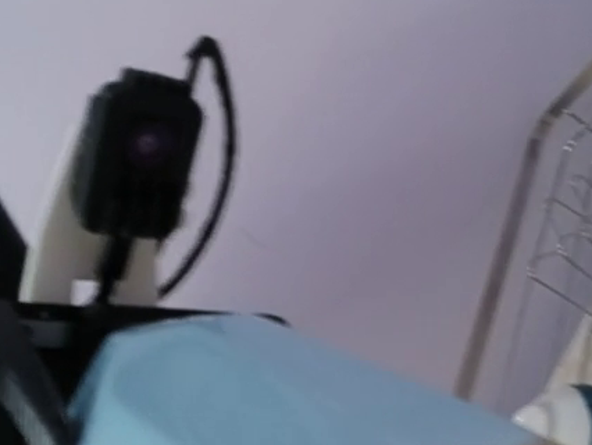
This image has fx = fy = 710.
- Point x=92, y=251 or point x=566, y=96: which one is nearer the camera?
- Point x=92, y=251 is closest.
- Point x=35, y=370 — depth? Give it in cm.
- Approximately 17.1 cm.
- Camera distance of point x=288, y=93? Give it in cm.
- Roughly 61.3 cm from the viewpoint.
- Could you estimate how far point x=531, y=340 is from the camera? Give it in cm.
- The camera is 62.6 cm from point x=531, y=340.
- Is it more than 30 cm from the camera to point x=181, y=86? True or false?
- False.
- Report the depth value at point x=275, y=21. Give it in cm.
- The depth is 61.0 cm.
